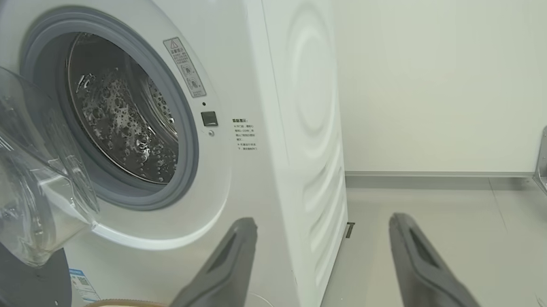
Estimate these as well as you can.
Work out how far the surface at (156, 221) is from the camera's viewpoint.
approximately 25.8 inches

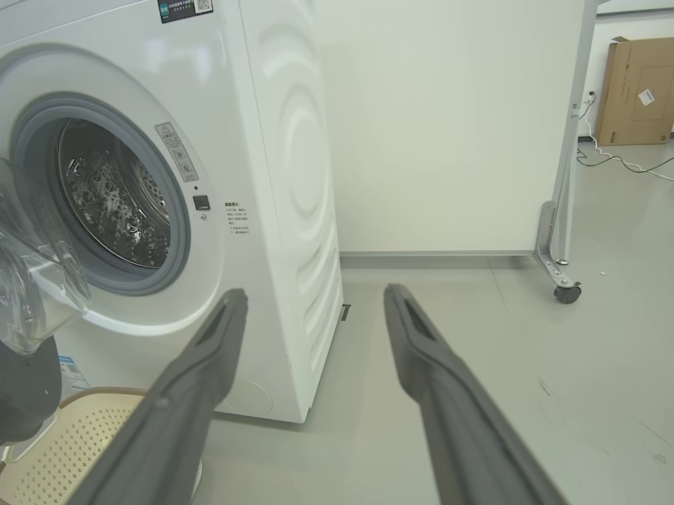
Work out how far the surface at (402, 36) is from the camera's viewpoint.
approximately 35.0 inches

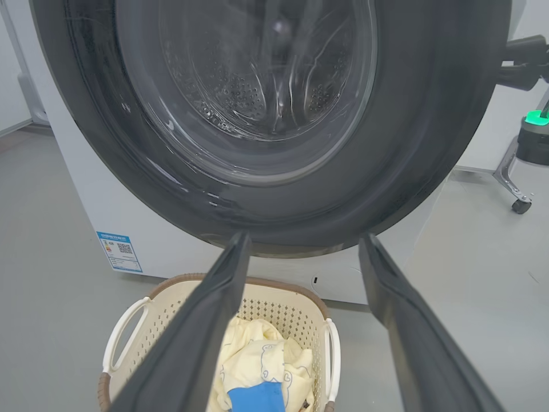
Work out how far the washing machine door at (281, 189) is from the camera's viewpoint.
approximately 15.7 inches

